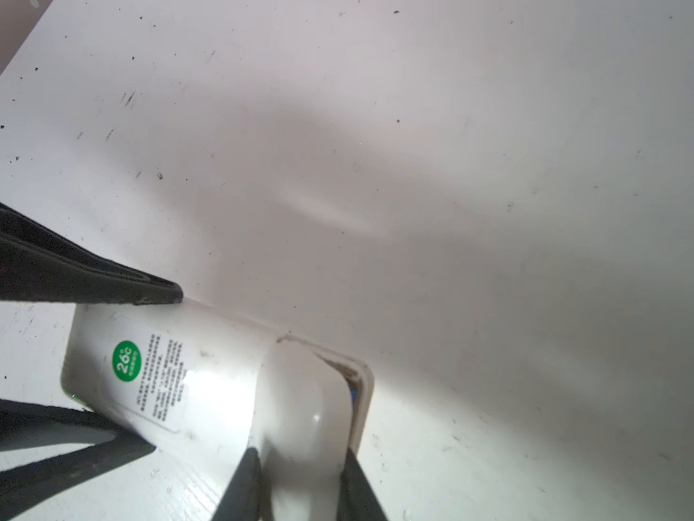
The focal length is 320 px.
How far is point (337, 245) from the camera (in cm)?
20.3
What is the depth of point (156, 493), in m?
0.198
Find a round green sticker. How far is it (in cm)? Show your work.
Location: (126, 362)
Edges: (127, 341), (127, 381)
Size in the image = 381 − 341 = 40 px
Actual size ≈ 1.5 cm
Depth = focal length × actual size ÷ size in the image = 320 × 1.5 ÷ 40 = 12.0 cm
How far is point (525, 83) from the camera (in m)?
0.192
